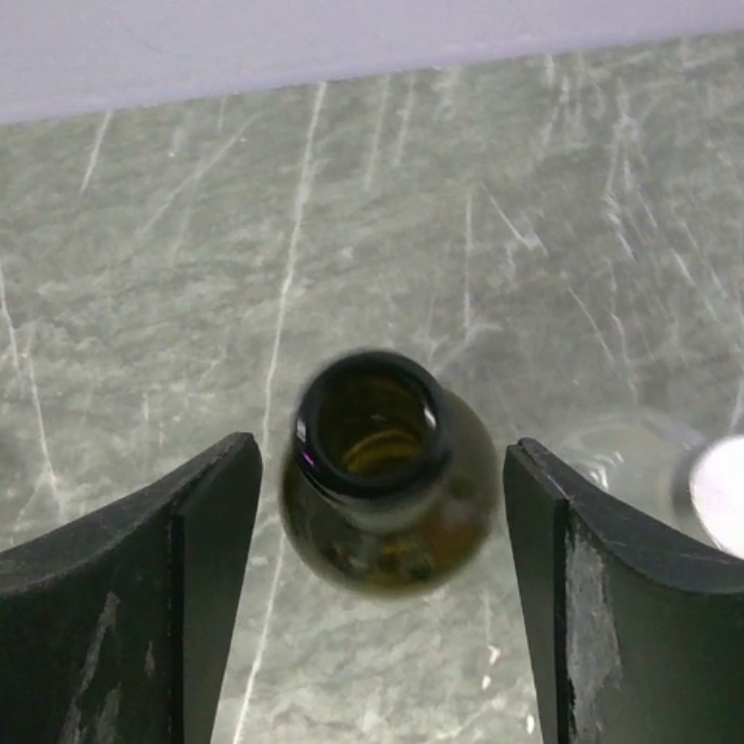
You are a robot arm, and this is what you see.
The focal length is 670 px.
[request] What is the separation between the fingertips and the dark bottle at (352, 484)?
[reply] Approximately 0.031 m
